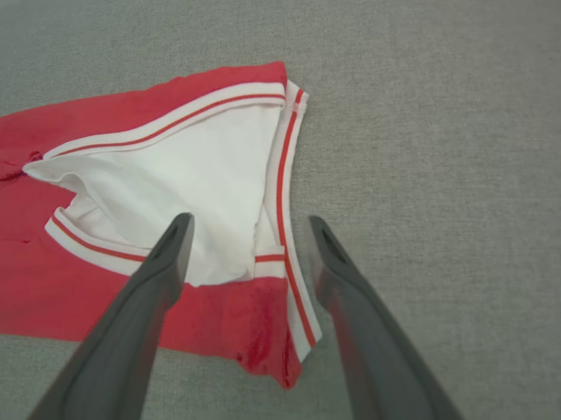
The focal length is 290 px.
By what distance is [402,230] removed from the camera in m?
0.16

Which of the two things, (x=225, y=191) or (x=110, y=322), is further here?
(x=225, y=191)

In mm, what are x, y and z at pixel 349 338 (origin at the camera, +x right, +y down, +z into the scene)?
(16, 30, 69)

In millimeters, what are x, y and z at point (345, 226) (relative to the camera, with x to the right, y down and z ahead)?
(36, 9, 166)

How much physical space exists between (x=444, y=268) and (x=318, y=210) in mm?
71

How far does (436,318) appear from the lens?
15.1cm

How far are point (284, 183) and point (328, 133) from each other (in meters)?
0.04

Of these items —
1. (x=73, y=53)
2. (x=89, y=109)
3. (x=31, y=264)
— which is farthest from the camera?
(x=73, y=53)

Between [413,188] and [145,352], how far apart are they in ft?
0.51

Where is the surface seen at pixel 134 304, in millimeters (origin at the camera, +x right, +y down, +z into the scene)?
(-36, 24, 68)

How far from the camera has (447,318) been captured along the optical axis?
150 mm

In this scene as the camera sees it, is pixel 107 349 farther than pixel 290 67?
No

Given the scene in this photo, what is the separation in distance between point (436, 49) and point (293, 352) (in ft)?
0.70

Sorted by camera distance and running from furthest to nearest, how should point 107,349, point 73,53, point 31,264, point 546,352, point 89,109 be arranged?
point 73,53, point 89,109, point 31,264, point 546,352, point 107,349

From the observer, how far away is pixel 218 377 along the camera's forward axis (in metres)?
0.15

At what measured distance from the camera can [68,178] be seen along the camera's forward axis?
0.18 m

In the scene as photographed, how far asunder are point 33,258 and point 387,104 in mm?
254

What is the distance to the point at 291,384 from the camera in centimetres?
13.8

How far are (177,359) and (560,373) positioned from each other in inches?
7.52

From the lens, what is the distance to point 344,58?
0.20m

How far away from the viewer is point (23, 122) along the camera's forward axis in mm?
202

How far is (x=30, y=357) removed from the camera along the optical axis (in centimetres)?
16.4

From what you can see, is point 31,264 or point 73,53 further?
point 73,53
